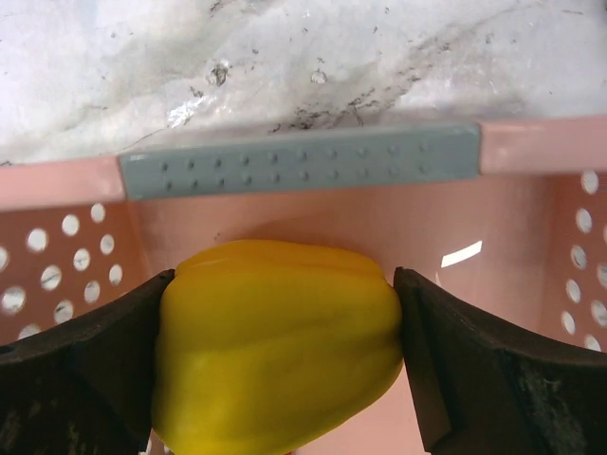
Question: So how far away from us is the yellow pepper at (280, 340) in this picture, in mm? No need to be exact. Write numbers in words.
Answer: one hundred six millimetres

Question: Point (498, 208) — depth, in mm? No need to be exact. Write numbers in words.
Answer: one hundred fifty-nine millimetres

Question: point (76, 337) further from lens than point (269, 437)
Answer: no

